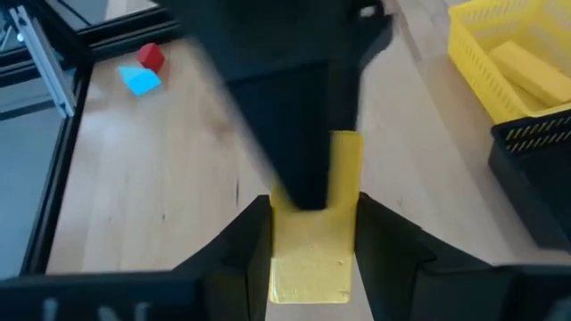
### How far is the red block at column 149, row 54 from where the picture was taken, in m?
Roughly 0.413 m.

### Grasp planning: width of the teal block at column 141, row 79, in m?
Approximately 0.039 m.

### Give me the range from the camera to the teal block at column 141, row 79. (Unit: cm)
Depth: 40.5 cm.

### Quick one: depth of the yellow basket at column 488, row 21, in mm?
Approximately 322 mm.

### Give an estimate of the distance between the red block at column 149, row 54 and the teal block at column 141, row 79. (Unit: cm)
About 4.0 cm apart.

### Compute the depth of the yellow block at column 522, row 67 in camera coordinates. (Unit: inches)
Roughly 11.9 in.

